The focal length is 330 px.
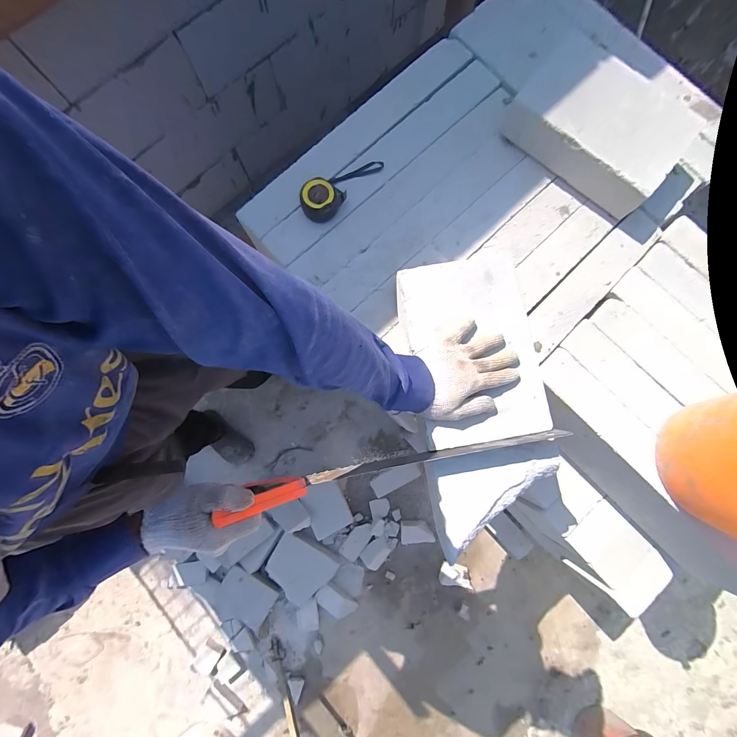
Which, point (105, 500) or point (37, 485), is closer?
point (37, 485)

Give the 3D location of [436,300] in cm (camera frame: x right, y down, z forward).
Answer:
(11.2, -11.2, 54.4)

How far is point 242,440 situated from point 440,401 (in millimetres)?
1050

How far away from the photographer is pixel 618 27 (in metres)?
0.670

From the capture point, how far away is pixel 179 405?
2.024ft

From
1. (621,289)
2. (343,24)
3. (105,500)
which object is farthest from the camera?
(343,24)

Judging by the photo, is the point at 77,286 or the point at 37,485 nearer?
the point at 77,286

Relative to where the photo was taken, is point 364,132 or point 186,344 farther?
point 364,132

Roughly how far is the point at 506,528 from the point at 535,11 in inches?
52.74

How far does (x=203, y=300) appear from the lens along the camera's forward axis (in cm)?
19.8

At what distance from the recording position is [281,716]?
117.7 centimetres

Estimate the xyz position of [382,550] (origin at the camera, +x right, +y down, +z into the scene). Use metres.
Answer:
(0.053, 0.685, 1.245)

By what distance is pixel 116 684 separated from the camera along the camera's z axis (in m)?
1.171

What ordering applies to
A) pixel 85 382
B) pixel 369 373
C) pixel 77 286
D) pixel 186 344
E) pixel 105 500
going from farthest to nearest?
pixel 105 500, pixel 369 373, pixel 85 382, pixel 186 344, pixel 77 286

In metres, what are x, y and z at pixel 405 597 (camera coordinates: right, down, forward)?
(0.139, 0.864, 1.246)

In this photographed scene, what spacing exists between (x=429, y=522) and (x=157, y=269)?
51.26 inches

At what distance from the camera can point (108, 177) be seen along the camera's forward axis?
0.147 metres

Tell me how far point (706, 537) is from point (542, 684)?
984 mm

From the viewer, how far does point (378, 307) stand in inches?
24.21

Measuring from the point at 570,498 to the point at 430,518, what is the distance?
2.020 ft

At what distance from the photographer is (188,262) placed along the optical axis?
181 millimetres

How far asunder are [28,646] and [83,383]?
65.17 inches

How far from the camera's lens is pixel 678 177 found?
2.133ft
